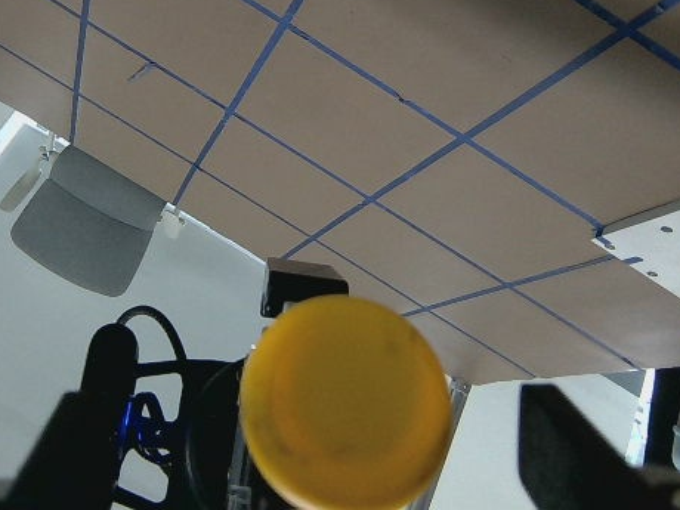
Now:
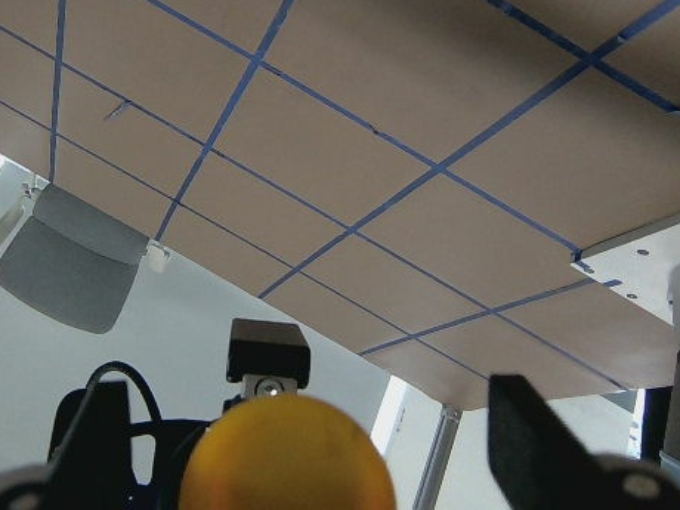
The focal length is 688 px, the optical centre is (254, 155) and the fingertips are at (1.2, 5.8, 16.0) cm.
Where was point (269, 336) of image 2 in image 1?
[305, 271]
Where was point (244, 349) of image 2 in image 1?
[282, 281]
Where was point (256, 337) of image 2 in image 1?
[293, 271]
